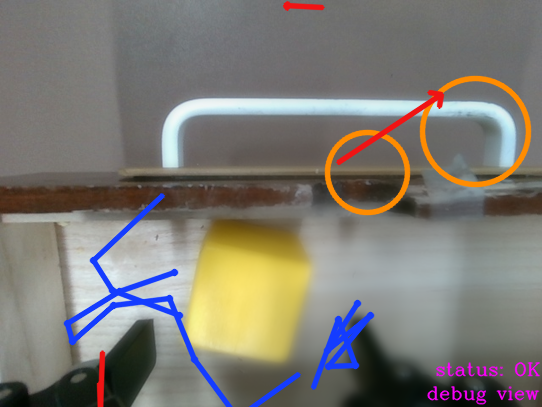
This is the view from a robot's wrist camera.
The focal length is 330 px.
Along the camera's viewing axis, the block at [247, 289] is fourteen centimetres out.
